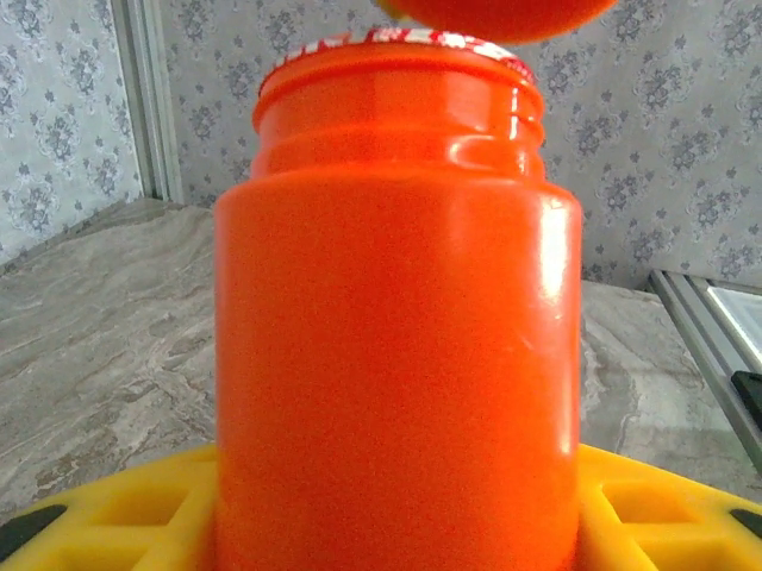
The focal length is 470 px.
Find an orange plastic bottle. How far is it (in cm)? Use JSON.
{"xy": [398, 240], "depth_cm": 4.6}
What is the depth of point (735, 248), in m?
0.612
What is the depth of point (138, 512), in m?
0.066
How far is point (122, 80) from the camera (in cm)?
61.4
